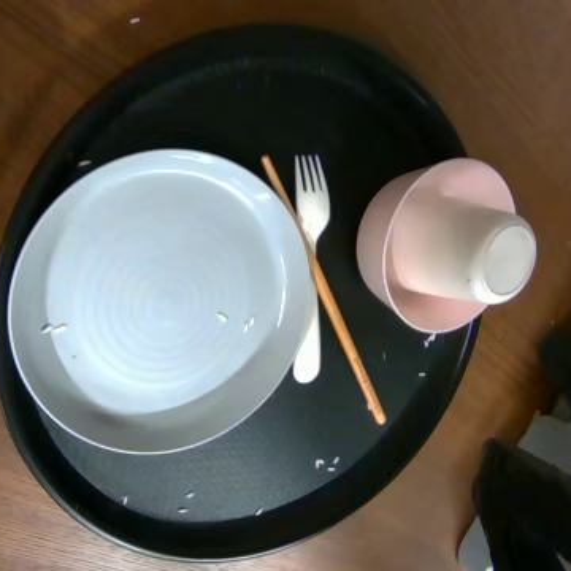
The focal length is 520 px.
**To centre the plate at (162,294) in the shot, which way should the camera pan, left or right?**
left

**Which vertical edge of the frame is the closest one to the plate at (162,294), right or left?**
left

